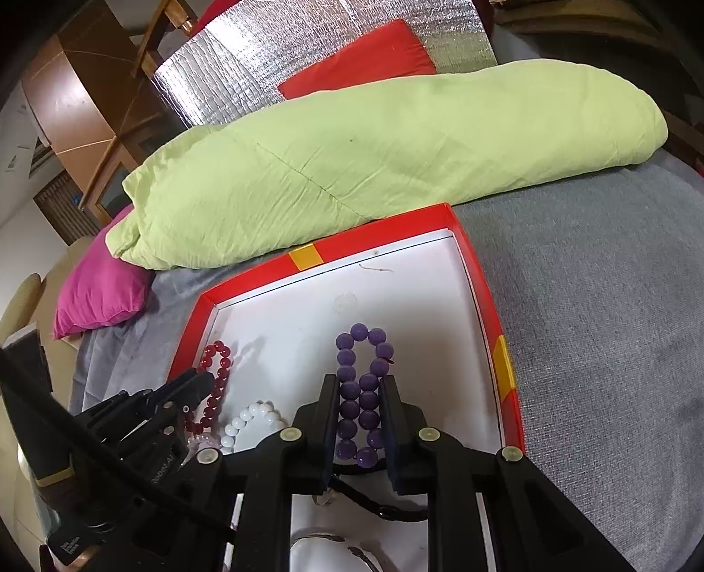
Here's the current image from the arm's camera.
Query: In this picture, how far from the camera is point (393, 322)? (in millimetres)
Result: approximately 169 millimetres
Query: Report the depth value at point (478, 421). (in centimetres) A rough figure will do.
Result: approximately 11 centimetres
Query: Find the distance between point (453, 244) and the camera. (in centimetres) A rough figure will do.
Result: approximately 19 centimetres
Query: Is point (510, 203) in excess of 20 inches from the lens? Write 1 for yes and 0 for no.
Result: 0
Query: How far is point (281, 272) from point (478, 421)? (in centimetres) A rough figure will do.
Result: approximately 20 centimetres
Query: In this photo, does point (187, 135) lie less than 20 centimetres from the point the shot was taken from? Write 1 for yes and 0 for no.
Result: 0
